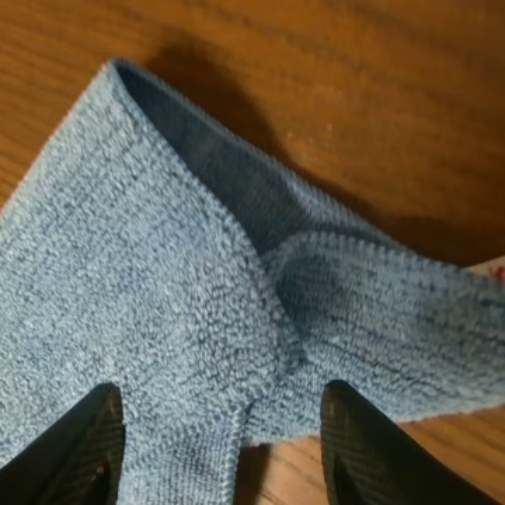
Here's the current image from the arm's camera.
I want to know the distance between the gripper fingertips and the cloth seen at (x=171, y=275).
0.051 meters

